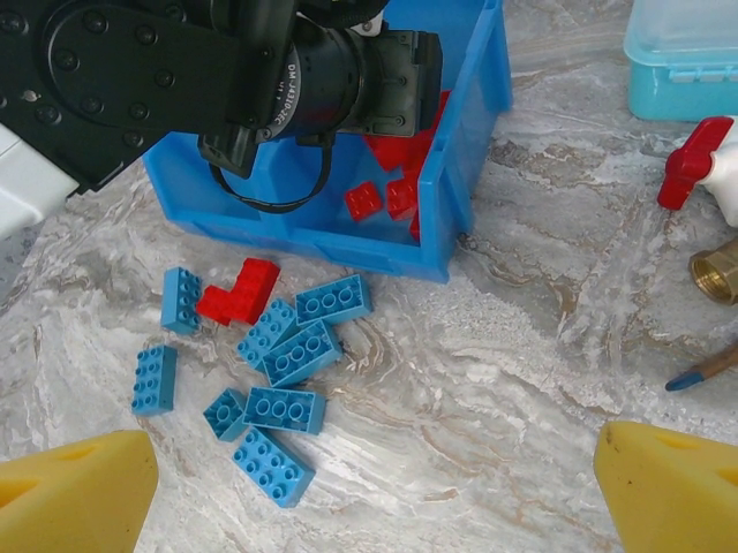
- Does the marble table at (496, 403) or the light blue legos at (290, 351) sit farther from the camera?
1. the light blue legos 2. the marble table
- 1
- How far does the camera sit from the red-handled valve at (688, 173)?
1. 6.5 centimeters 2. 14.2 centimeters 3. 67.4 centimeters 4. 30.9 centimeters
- 4
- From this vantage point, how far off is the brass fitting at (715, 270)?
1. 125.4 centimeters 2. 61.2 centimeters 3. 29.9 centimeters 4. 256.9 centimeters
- 3
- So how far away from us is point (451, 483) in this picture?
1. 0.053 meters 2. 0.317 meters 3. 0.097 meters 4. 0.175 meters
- 2
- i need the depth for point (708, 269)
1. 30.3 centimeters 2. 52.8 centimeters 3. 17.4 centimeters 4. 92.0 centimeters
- 1
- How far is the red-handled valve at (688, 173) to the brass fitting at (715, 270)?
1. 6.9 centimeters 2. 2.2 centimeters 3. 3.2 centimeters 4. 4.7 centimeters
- 1
